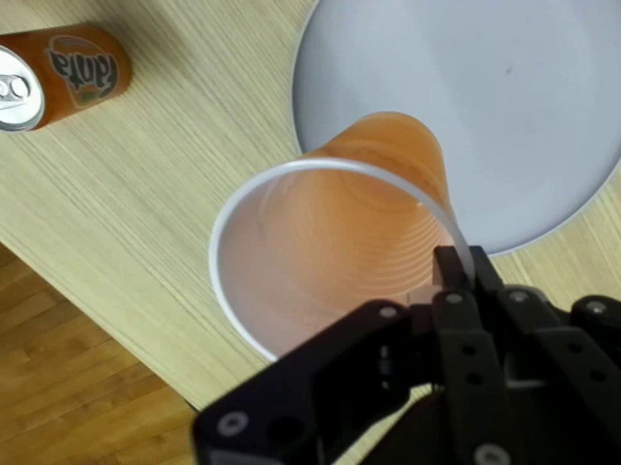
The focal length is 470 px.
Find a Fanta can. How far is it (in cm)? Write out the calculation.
Pixel: (37, 75)
Opposite edges: (38, 30), (50, 122)
Size in the image = sqrt((50 - 38)^2 + (122 - 30)^2) = 93 px
Physical size: about 5.9 cm
Depth = focal length * physical size / size in the image = 470 * 5.9 / 93 = 29.8 cm
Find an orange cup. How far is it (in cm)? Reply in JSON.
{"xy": [302, 250], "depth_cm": 20.7}
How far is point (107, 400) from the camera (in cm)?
159.4
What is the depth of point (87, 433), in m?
1.674
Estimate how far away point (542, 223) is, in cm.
40.7
